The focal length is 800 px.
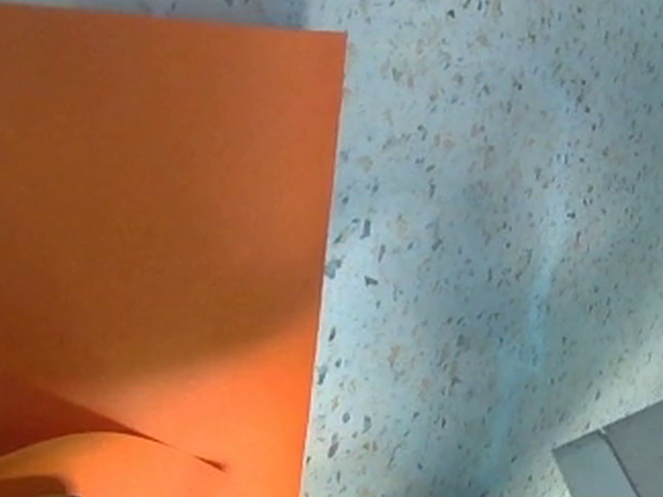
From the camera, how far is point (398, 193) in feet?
0.454

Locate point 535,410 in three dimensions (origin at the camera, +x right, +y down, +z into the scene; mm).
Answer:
(55, 44, 217)

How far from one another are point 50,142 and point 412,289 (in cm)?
8.5

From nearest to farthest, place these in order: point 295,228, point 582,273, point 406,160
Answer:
point 295,228
point 406,160
point 582,273

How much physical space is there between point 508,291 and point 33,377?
0.123 m

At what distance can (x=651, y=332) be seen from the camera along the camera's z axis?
0.291m

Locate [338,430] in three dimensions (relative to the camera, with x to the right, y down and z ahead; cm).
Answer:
(0.1, 3.2, 14.1)

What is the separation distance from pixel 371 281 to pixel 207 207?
0.153 feet

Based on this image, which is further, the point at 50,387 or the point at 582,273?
the point at 582,273

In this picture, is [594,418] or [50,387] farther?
[594,418]

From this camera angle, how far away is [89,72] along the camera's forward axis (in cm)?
8.1

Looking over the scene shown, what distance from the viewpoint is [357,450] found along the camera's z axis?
148 millimetres

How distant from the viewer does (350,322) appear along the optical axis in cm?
13.6

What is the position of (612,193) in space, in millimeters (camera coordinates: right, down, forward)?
(79, -16, 225)

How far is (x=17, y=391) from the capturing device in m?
0.084

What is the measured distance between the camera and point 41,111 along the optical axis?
7.8 cm

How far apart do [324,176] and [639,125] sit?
0.145 metres

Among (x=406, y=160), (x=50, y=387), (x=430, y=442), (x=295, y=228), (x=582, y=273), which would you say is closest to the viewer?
(x=50, y=387)

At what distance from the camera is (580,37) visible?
0.183m

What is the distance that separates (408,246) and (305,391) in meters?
0.035

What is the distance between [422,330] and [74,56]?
9.6 centimetres

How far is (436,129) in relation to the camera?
14.4 cm

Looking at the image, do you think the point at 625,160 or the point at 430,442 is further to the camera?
the point at 625,160
